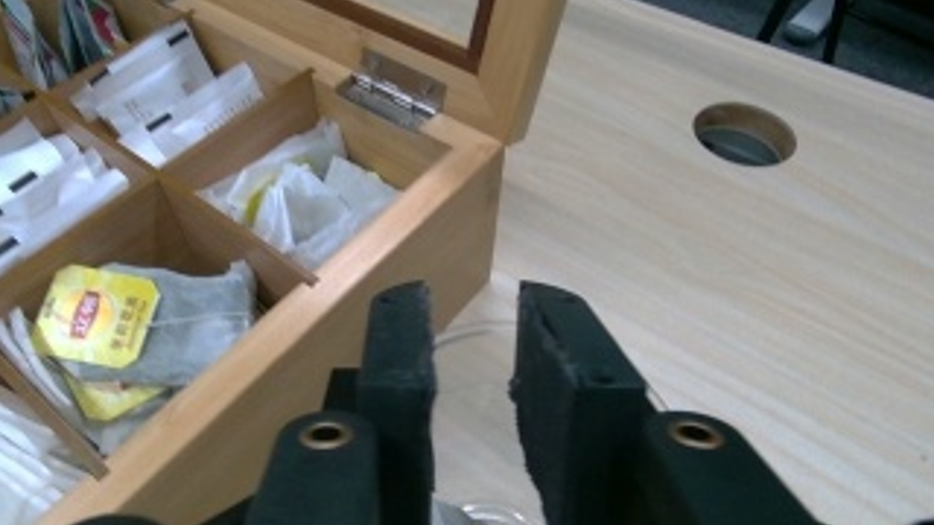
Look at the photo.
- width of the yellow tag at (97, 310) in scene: 3.1 cm
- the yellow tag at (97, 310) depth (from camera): 18.6 cm
